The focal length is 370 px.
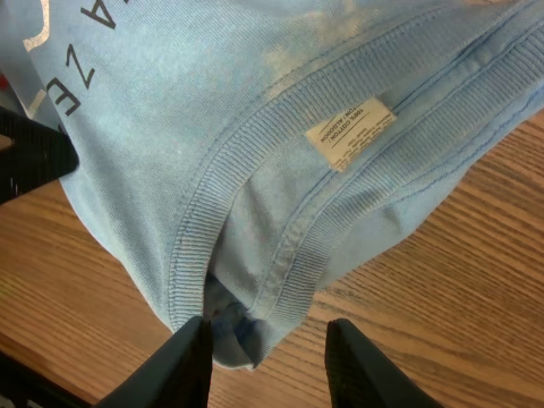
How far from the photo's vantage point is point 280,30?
12.3 centimetres

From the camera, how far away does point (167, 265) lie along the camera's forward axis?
157 millimetres

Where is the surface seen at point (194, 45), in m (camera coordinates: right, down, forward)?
(-0.027, -0.056, 0.129)

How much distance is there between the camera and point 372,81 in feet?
0.400

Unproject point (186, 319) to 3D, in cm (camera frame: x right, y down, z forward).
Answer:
(-3.7, 5.0, 15.9)

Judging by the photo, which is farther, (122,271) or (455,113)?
(122,271)

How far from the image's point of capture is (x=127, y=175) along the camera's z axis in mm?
157

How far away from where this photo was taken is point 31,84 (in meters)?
0.165

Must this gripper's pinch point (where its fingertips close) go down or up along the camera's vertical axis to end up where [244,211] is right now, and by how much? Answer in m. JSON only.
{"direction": "up", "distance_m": 0.031}

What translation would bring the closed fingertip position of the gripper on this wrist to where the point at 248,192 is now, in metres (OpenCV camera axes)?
(-0.008, -0.039, 0.053)

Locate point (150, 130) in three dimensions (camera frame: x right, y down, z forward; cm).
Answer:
(-4.9, -3.0, 14.8)

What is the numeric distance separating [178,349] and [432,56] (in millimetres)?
115

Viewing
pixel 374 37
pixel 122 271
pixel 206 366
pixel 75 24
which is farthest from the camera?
pixel 122 271

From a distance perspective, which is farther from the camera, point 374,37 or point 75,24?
point 75,24

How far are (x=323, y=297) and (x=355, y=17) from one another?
5.63 inches

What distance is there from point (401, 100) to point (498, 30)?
0.036 m

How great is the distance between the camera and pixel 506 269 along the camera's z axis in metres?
0.177

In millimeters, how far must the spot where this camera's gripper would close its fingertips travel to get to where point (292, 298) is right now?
71

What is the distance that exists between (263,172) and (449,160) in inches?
2.71

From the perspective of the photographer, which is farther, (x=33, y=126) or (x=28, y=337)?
(x=28, y=337)

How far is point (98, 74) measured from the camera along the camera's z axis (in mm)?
144

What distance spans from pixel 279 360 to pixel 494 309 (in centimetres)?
12.4

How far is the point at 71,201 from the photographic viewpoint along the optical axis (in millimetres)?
176

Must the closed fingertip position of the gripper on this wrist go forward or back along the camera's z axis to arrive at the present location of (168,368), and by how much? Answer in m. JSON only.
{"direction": "back", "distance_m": 0.030}

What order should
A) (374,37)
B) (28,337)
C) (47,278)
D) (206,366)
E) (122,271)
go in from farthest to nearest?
(28,337), (47,278), (122,271), (374,37), (206,366)

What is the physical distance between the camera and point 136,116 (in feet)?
0.481

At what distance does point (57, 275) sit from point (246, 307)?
16.5cm
